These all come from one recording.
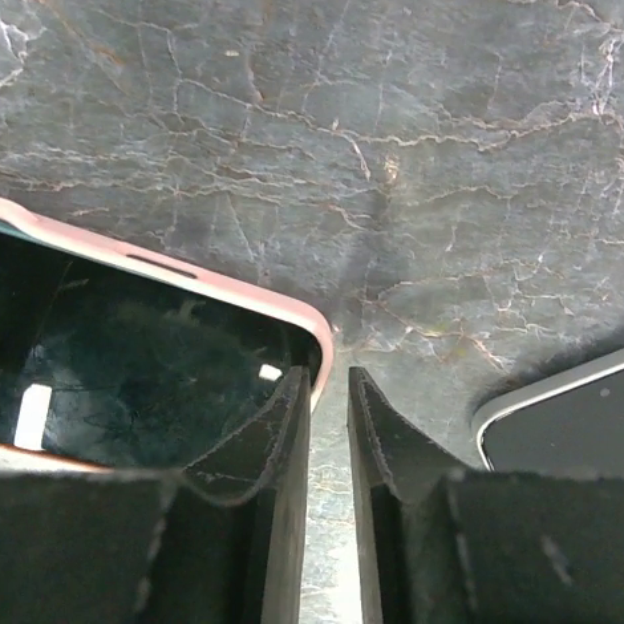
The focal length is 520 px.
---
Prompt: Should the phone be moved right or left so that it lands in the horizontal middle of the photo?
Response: left

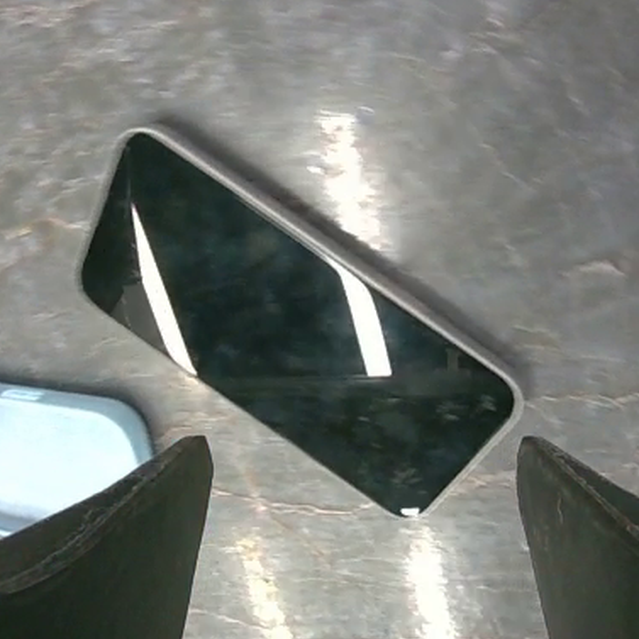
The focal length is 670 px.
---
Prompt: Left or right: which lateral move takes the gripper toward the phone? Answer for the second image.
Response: left

